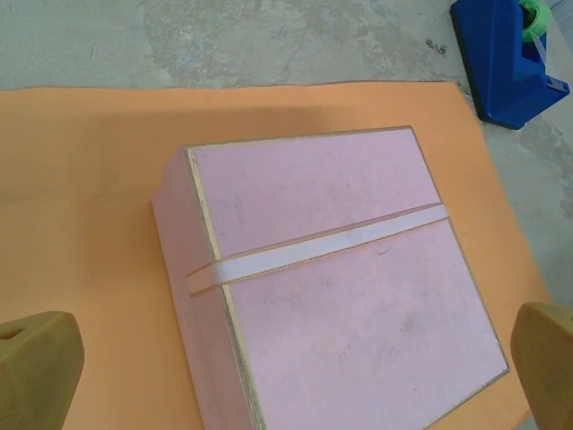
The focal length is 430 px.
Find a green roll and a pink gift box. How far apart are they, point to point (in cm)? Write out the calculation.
Green roll: pixel (541, 12), depth ~ 42.4 cm
Pink gift box: pixel (333, 318), depth ~ 19.3 cm
Difference across the image ~ 31.9 cm
Depth difference = 42.4 - 19.3 = 23.1 cm
Total distance = sqrt(difference across the image**2 + depth difference**2) = sqrt(31.9**2 + 23.1**2) = 39.4 cm
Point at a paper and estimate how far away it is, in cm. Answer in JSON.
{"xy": [50, 173], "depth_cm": 22.1}
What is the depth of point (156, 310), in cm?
22.1
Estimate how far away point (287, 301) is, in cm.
18.4
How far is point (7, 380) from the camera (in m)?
0.072
